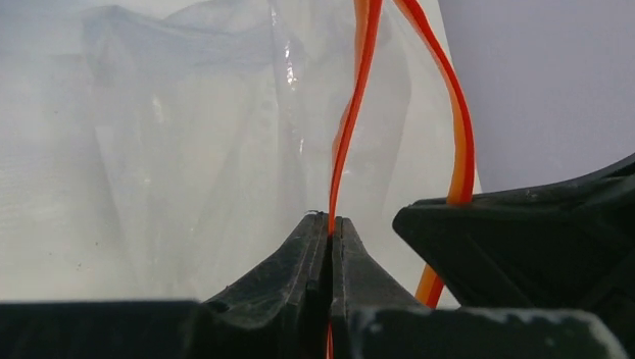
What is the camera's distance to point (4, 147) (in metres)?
0.286

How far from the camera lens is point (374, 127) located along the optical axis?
0.570m

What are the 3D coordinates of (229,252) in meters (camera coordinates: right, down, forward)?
(-0.075, 0.062, 0.385)

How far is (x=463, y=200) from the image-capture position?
7.35 inches

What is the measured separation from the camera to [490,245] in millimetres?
171

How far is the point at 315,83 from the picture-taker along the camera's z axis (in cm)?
49.7

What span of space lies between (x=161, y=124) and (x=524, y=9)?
2.075 feet

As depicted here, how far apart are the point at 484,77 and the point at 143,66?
23.69 inches

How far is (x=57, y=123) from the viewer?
0.309m

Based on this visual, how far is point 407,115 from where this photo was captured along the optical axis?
24.85 inches

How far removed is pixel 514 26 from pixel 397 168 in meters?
0.358

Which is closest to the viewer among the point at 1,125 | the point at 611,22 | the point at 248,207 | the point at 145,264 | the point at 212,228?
the point at 1,125

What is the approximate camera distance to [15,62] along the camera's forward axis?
0.977ft

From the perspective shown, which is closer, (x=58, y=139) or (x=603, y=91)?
(x=58, y=139)

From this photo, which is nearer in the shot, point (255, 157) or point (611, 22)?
point (255, 157)

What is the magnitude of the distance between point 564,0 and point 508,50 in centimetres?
11.0

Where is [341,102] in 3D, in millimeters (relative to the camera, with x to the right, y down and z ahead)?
(29, -91, 524)

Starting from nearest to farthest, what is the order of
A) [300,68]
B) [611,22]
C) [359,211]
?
[300,68], [359,211], [611,22]

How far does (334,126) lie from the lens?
1.664ft

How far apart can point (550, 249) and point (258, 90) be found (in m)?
0.338

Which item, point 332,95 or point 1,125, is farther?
point 332,95

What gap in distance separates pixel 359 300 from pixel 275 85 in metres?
0.399

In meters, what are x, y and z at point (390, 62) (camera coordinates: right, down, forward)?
(0.105, -0.166, 0.623)
